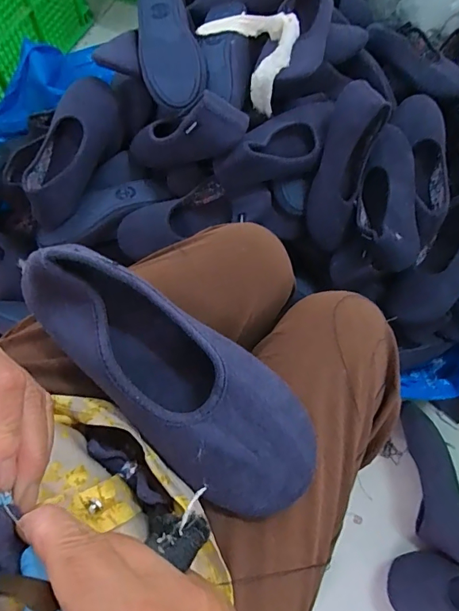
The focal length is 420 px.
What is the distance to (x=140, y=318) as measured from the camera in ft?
1.077

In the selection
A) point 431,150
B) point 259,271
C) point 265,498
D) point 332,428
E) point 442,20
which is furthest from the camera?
point 442,20

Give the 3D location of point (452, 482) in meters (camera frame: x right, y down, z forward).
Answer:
(0.358, 0.285, 0.677)

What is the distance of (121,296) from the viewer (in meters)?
0.323

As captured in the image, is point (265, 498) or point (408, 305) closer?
point (265, 498)

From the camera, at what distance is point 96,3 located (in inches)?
46.51

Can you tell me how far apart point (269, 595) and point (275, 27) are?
0.743 m

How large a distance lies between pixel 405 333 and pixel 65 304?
61.4 cm

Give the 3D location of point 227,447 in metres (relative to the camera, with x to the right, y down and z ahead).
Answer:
(-0.001, 0.093, 0.276)

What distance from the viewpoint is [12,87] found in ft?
3.191

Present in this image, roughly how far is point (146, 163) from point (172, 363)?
0.497 m

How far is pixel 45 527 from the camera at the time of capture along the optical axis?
0.550 feet

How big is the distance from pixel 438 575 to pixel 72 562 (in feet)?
2.407

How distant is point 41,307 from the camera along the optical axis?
1.052ft

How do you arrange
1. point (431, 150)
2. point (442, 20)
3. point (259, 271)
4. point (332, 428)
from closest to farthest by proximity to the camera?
point (332, 428), point (259, 271), point (431, 150), point (442, 20)

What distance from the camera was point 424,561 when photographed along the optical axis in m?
0.682

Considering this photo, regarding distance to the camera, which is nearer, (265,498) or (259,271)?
(265,498)

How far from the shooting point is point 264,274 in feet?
1.273

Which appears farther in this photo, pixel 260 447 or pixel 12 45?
pixel 12 45

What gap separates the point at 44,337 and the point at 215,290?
148mm

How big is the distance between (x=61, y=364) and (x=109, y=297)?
0.221 feet

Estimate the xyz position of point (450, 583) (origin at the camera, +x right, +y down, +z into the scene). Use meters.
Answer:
(0.349, 0.440, 0.666)

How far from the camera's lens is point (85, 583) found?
145mm
